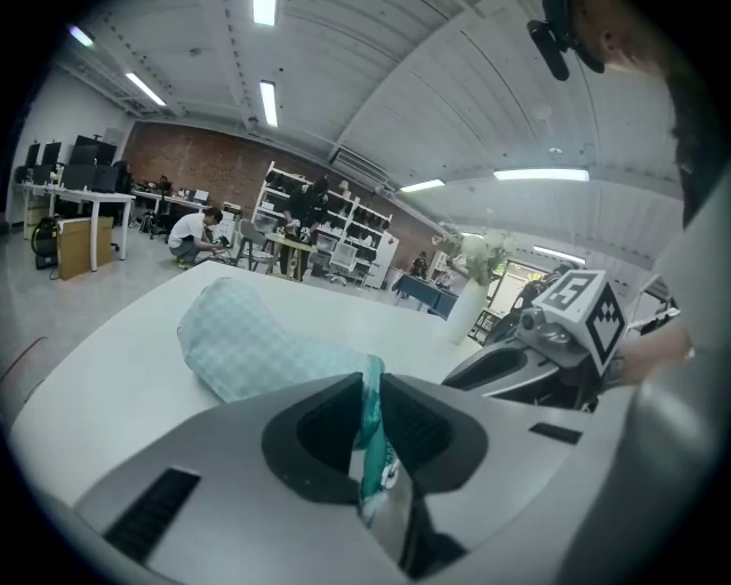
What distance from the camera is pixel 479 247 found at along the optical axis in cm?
38.1

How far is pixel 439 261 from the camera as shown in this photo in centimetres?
487.8

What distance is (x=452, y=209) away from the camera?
4171 millimetres

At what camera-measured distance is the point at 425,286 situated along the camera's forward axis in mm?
2199

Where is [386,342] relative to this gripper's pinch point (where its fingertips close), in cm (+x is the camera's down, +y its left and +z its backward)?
(4.2, -2.6, -20.8)

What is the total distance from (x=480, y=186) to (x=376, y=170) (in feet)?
7.415

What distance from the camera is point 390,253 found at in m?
4.711

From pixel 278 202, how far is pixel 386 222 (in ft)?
8.738

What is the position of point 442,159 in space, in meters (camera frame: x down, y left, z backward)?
(-2.309, -1.283, -2.436)

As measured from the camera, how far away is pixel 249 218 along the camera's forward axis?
3.336 m

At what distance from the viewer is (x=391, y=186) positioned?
4123 millimetres

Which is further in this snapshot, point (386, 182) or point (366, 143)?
point (386, 182)

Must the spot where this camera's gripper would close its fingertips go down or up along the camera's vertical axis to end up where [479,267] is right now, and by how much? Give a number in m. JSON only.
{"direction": "up", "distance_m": 0.114}

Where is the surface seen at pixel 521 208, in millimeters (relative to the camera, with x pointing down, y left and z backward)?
(-1652, -3018, -2554)

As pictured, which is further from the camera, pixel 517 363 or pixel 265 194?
pixel 265 194

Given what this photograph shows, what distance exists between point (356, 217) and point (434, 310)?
2998mm

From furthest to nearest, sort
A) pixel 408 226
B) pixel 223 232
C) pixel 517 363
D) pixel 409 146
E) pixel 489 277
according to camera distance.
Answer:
pixel 408 226, pixel 223 232, pixel 409 146, pixel 489 277, pixel 517 363

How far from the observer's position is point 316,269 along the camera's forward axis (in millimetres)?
3677

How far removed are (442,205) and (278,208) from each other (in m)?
4.103

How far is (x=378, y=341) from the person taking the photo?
31.3cm

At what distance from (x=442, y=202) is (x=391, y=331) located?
4.791 meters

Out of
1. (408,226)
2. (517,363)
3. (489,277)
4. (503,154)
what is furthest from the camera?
(408,226)

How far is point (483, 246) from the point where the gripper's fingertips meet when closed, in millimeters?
417

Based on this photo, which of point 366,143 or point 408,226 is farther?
point 408,226

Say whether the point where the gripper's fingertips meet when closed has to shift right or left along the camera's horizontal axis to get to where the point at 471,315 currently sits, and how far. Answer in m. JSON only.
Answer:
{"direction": "right", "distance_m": 0.268}

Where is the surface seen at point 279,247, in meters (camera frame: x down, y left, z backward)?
(-0.506, 1.016, -1.802)

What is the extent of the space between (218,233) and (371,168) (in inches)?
142.68
